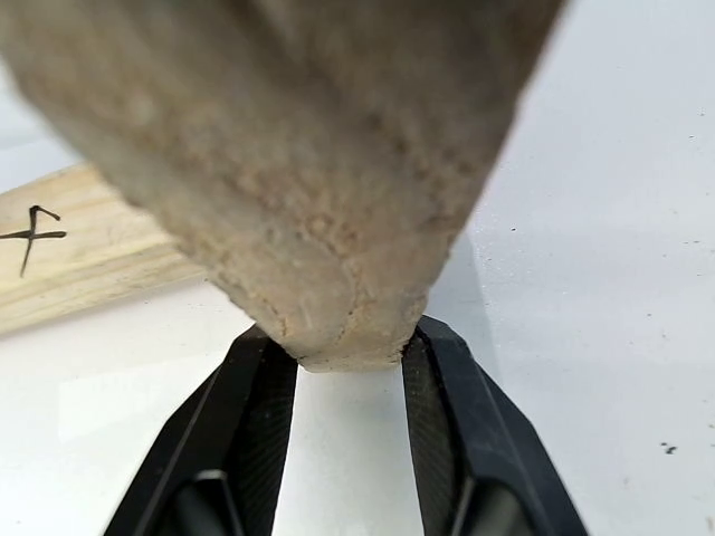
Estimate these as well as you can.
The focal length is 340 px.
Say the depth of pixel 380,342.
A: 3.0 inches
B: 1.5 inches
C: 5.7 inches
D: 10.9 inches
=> A
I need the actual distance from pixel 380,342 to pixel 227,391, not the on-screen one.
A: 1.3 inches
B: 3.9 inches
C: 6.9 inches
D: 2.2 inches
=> A
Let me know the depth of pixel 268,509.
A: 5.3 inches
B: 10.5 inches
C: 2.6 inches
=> C
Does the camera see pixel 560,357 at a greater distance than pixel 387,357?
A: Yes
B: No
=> A
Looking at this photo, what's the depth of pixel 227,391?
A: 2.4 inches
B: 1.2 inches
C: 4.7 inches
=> A
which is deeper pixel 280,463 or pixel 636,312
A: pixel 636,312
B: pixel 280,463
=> A
